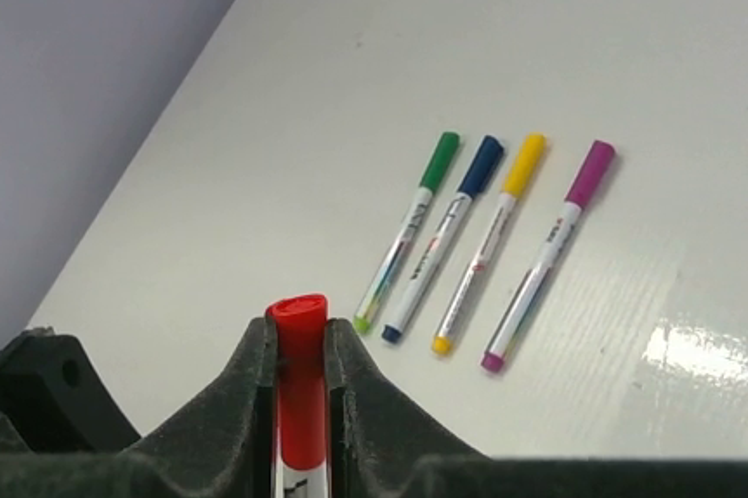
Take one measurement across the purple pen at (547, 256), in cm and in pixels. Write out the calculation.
Actual size: about 13.8 cm
Edges: (488, 370), (606, 144)
Size in the image = sqrt((606 - 488)^2 + (370 - 144)^2) = 255 px
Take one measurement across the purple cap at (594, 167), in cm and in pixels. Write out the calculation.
Actual size: about 3.8 cm
Edges: (577, 203), (607, 143)
Size in the image = sqrt((607 - 577)^2 + (203 - 143)^2) = 67 px
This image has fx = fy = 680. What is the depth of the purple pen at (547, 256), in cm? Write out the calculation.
Distance from the camera = focal length * actual size / size in the image = 680 * 13.8 / 255 = 36.8 cm
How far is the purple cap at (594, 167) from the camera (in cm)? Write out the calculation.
Distance from the camera = focal length * actual size / size in the image = 680 * 3.8 / 67 = 38.6 cm
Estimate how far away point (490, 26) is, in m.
0.479
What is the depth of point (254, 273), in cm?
50.3
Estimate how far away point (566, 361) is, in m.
0.332
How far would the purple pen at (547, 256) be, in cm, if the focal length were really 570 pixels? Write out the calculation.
Distance from the camera = focal length * actual size / size in the image = 570 * 13.8 / 255 = 30.8 cm
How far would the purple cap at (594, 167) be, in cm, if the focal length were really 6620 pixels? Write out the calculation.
Distance from the camera = focal length * actual size / size in the image = 6620 * 3.8 / 67 = 375.5 cm
